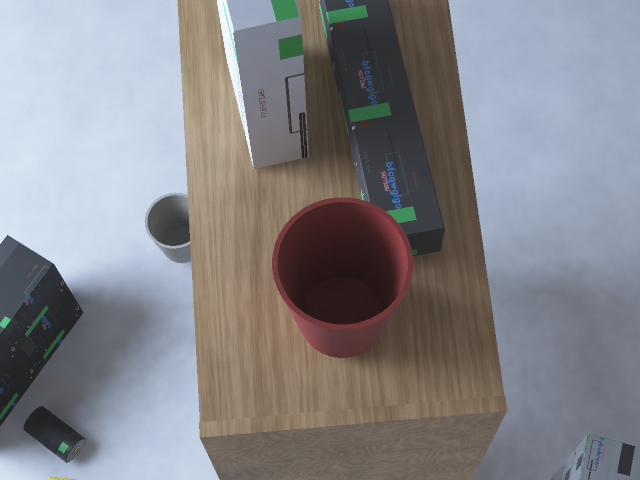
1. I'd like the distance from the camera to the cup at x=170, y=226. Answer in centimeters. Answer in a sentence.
It's roughly 149 cm from the lens.
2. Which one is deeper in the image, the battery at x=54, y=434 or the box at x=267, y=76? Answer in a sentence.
The battery, it's more distant.
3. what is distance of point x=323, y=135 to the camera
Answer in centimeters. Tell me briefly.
Close to 84 cm.
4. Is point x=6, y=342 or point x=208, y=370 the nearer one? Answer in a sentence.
I'd say point x=208, y=370.
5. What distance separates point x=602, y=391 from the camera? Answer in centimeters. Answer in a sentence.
Point x=602, y=391 sits about 143 cm away.
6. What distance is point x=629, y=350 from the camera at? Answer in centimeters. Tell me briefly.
144 cm from the camera.
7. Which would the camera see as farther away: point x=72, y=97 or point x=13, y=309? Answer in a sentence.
I'd go with point x=72, y=97.
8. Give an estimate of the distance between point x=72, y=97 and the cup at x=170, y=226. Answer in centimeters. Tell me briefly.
approx 22 cm
